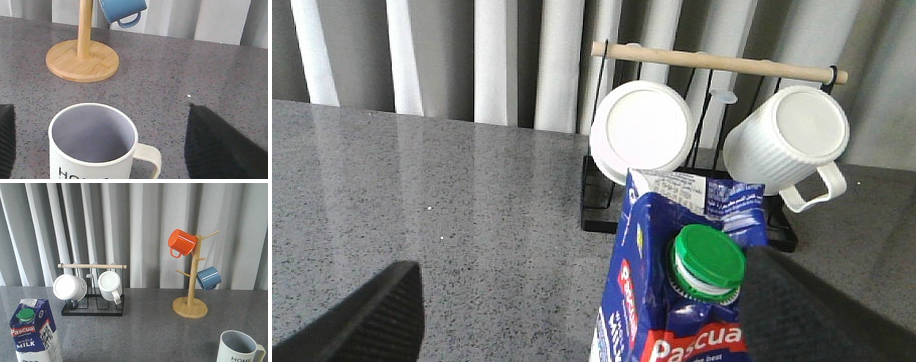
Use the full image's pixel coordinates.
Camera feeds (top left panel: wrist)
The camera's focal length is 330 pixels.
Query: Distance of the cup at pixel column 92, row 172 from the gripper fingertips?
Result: around 17.3 cm
